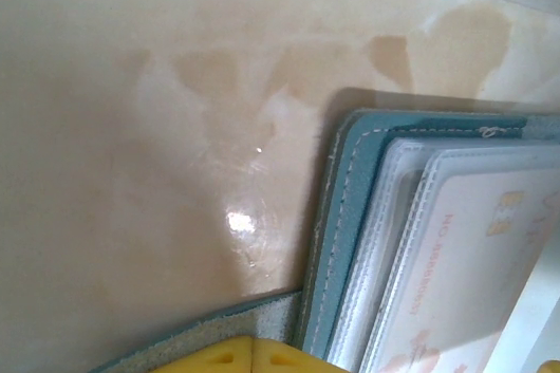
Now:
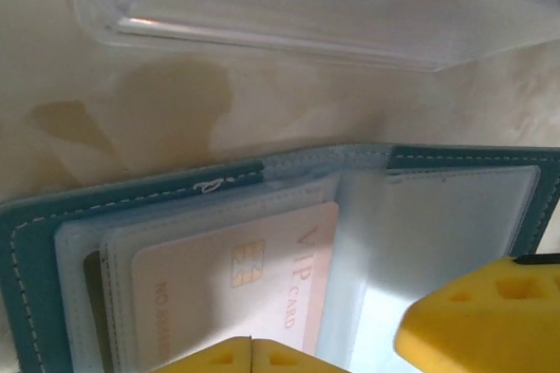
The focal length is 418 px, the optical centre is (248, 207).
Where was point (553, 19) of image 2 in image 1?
out of view
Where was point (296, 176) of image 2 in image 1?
[539, 139]
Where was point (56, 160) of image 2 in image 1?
[372, 92]
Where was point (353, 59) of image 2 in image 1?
out of view
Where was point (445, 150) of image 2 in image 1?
out of view
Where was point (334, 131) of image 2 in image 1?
out of view
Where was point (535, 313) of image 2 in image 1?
out of view
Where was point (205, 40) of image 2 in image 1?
out of view
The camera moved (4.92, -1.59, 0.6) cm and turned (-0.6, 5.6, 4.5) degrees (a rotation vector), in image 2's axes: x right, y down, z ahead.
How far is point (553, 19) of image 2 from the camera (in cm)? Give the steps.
Same point in image 1: out of view, so can't triangulate
Depth by eye: about 15.4 cm
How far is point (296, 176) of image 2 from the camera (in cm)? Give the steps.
Same point in image 1: (539, 139)
Lens distortion: small
With the camera's turn undone = (539, 139) rotated by (0.6, -5.6, -4.5) degrees = (477, 119)
Disparity in x = 477 - 296 = 181 px
Pixels from centre = 477 - 248 = 229 px
Depth = (focal length * move right - pixels from centre * move ahead) / disparity = (418 * 4.92 - 229 * 0.6) / 181 = (2056.56 - 137.4) / 181 = 1919.16 / 181 = 10.6 cm
